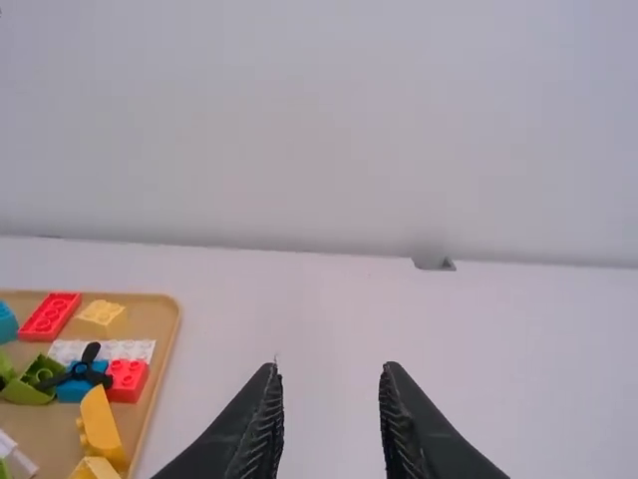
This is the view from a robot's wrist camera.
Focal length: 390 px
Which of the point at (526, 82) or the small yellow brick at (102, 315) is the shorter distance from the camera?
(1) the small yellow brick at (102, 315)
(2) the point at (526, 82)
1
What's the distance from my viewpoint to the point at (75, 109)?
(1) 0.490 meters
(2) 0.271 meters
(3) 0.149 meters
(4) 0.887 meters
1
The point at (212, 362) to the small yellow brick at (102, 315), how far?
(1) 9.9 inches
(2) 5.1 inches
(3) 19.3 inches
2
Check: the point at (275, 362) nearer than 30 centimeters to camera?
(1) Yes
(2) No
2
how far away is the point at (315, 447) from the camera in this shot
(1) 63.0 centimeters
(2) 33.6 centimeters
2
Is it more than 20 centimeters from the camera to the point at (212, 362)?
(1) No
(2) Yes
2
